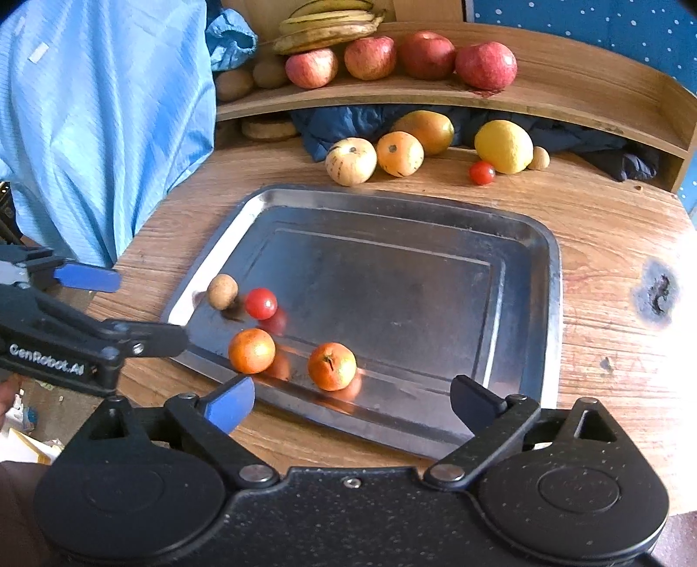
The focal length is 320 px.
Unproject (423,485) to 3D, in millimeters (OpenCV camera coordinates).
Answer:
(13, 35, 54)

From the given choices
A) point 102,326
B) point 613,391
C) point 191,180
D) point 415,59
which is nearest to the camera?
point 102,326

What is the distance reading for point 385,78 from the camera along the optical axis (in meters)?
0.328

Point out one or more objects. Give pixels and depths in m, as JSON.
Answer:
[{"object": "yellow-orange mango", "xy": [429, 130], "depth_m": 0.290}, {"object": "yellow lemon", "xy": [502, 145], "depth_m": 0.261}, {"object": "light blue cloth", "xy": [109, 122], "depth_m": 0.259}, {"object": "small brown round fruit", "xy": [222, 291], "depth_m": 0.241}, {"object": "curved wooden shelf", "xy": [566, 83], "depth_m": 0.278}, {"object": "orange round fruit", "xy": [400, 152], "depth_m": 0.284}]

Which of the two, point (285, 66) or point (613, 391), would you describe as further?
point (285, 66)

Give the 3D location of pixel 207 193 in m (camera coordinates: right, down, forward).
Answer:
(-0.186, -0.133, 0.366)

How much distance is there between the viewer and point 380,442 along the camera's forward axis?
0.167 metres

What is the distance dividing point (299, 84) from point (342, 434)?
382 mm

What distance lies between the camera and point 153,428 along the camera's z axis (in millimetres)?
75

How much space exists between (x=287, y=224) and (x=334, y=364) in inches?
6.39

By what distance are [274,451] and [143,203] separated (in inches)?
14.09

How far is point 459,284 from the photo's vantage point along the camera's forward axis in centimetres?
22.9

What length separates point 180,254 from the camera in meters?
0.307

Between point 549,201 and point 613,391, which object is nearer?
point 613,391

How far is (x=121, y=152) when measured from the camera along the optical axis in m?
0.281

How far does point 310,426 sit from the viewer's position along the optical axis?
0.190m

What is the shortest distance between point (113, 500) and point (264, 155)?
427mm

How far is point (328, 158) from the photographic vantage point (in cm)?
29.1
